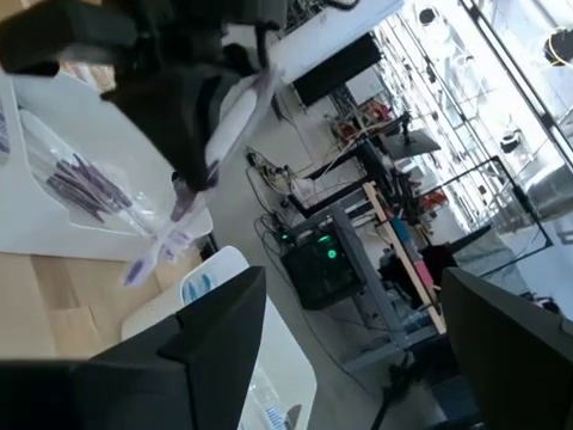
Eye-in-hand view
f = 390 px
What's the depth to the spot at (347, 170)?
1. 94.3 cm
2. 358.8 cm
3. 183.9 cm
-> 2. 358.8 cm
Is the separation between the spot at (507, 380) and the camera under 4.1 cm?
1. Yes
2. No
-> 2. No
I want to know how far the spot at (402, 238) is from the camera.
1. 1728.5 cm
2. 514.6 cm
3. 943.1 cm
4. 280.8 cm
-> 4. 280.8 cm
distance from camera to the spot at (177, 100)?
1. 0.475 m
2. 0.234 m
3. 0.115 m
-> 2. 0.234 m
